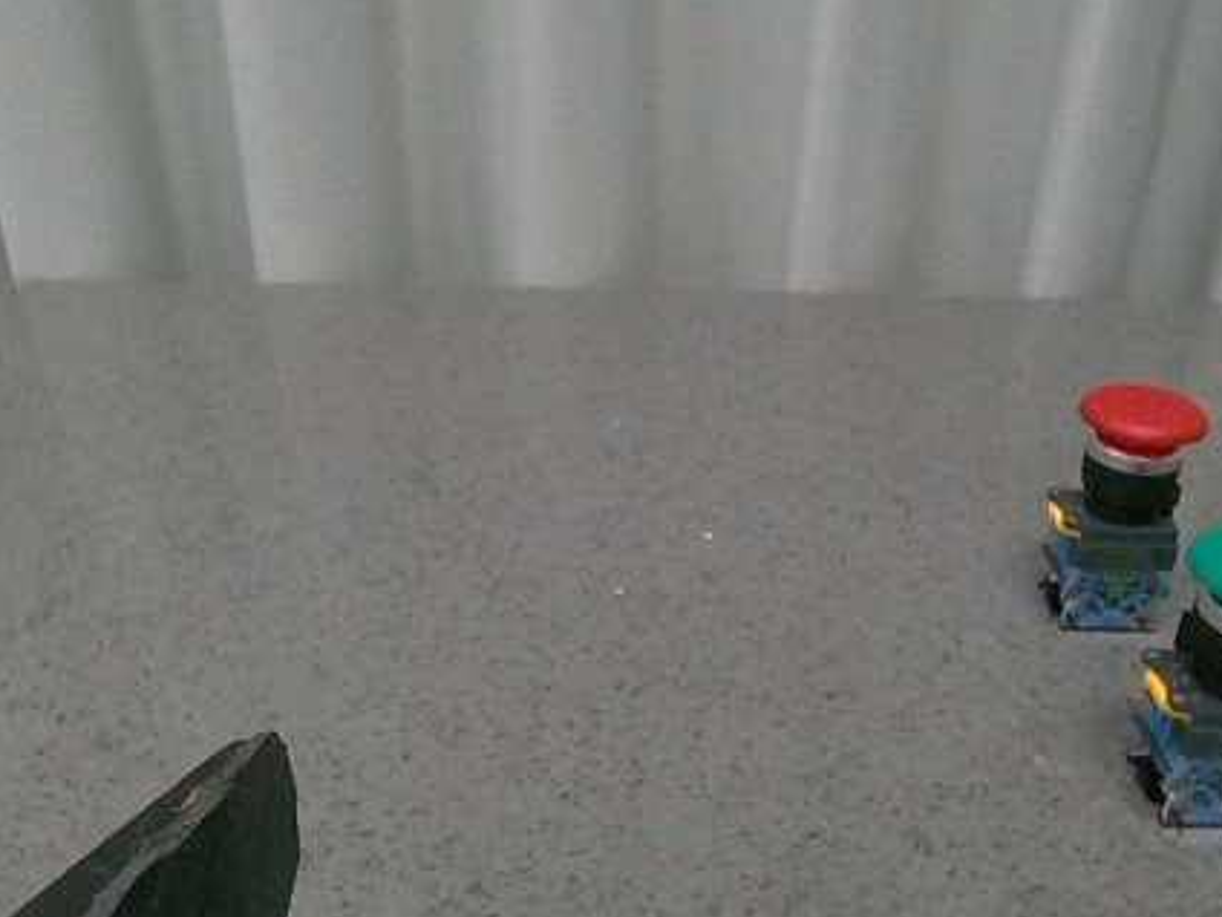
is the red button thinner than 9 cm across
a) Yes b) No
a) Yes
